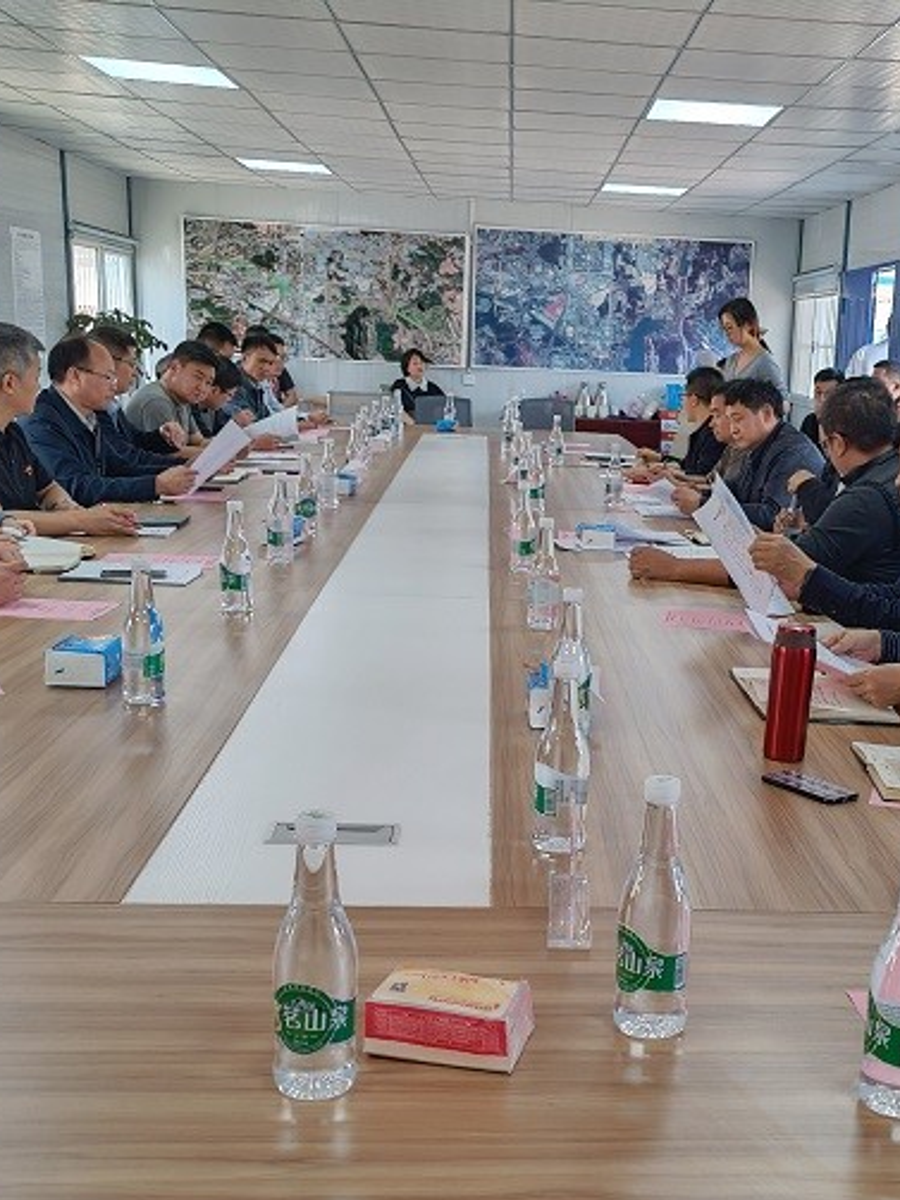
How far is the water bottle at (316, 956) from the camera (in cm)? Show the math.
Endpoints: (320, 812), (314, 1101)
True size ≈ 23.8 cm
Size in pixels = √((320 − 314)² + (1101 − 812)²) = 289 px
Focal length ≈ 1490 px
Depth = focal length × true size / size in pixels = 1490 × 23.8 / 289 = 122.7 cm
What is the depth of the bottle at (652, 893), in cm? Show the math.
Endpoints: (660, 775), (648, 1041)
True size ≈ 24.6 cm
Size in pixels = √((660 − 648)² + (1041 − 775)²) = 266 px
Depth = focal length × true size / size in pixels = 1490 × 24.6 / 266 = 137.8 cm
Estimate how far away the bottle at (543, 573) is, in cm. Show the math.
Endpoints: (543, 516), (543, 631)
True size ≈ 24.5 cm
Size in pixels = 631 − 516 = 115 px
Depth = focal length × true size / size in pixels = 1490 × 24.5 / 115 = 317.4 cm
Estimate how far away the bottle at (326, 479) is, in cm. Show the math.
Endpoints: (327, 437), (327, 511)
True size ≈ 25.1 cm
Size in pixels = 511 − 437 = 74 px
Depth = focal length × true size / size in pixels = 1490 × 25.1 / 74 = 505.4 cm
